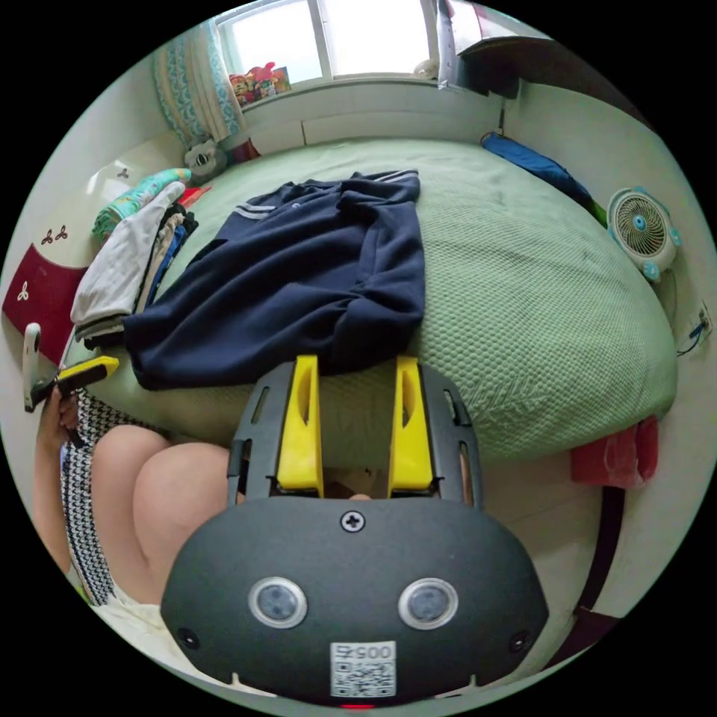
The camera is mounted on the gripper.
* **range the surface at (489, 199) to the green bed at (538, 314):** 0.28 meters
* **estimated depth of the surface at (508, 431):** 0.16 meters
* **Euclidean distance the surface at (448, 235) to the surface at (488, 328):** 0.15 meters
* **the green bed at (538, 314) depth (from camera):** 0.18 meters
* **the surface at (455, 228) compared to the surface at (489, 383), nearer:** the surface at (489, 383)
